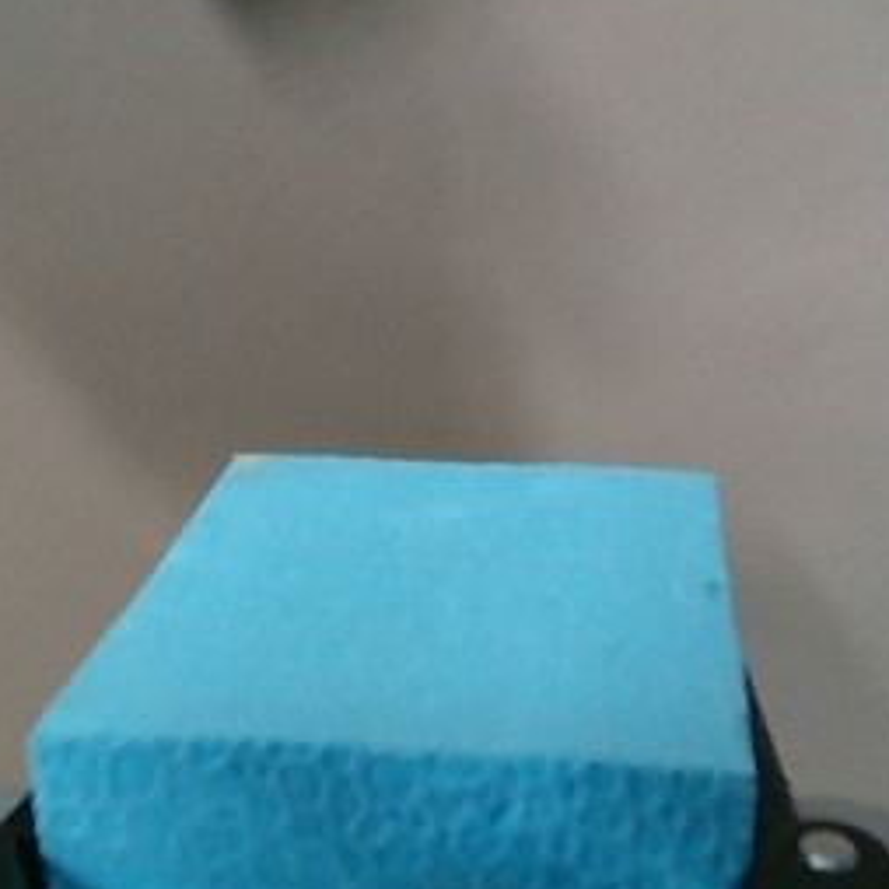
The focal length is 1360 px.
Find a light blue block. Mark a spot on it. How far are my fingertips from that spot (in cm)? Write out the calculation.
Where the fingertips would meet: pixel (444, 766), depth ≈ 16.4 cm
Light blue block: pixel (397, 789), depth ≈ 10.9 cm
Forward = object depth − fingertip depth = 10.9 − 16.4 = -5.5 cm
Right of the fingertips ≈ 0.0 cm
Down from the fingertips ≈ -1.9 cm
Straight-line distance = √(forward² + right² + down²) = √((-5.5)² + 0.0² + (-1.9)²) = 5.8 cm
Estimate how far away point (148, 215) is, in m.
0.236
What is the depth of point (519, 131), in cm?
22.5
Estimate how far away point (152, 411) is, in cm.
24.4
